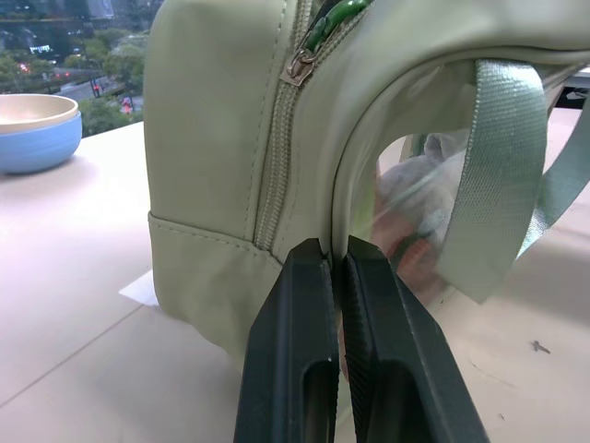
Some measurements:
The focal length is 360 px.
At full length, the strap at (492, 175) measures close to 0.059 m.
The strap at (492, 175) measures 0.017 m across.
